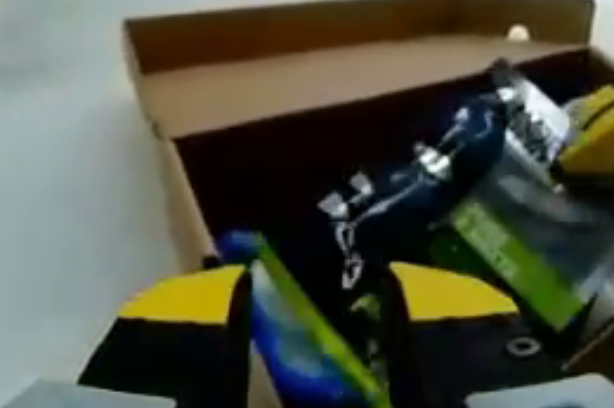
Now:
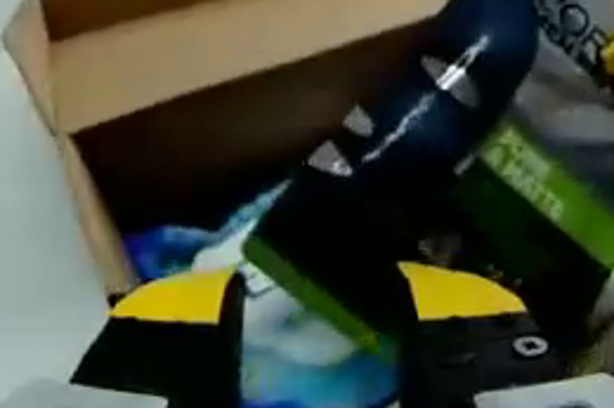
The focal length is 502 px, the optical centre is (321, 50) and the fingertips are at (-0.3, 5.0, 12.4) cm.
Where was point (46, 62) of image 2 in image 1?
[140, 87]
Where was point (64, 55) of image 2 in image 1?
[153, 85]
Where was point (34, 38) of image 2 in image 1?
[131, 63]
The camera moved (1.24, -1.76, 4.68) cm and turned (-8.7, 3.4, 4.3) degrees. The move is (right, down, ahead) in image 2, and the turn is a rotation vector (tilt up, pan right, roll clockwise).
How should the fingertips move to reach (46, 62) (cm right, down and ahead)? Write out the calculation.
Same point in image 1: (140, 87)
Lens distortion: too large to triangulate
Depth ≈ 21.9 cm
Right of the camera ≈ -13.5 cm
Down from the camera ≈ 0.6 cm
Offset = (right, down, depth) − fingertips = (-13.5, 0.6, 21.9) − (-0.3, 5.0, 12.4) = (-13.2, -4.4, 9.5) cm
Is that point where the fingertips would close? no
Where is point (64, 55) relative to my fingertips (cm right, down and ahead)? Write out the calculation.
Same point in image 1: (153, 85)
Lens distortion: too large to triangulate
Depth ≈ 24.4 cm
Right of the camera ≈ -13.8 cm
Down from the camera ≈ 0.3 cm
Offset = (right, down, depth) − fingertips = (-13.8, 0.3, 24.4) − (-0.3, 5.0, 12.4) = (-13.5, -4.7, 12.0) cm
Is that point where the fingertips would close? no
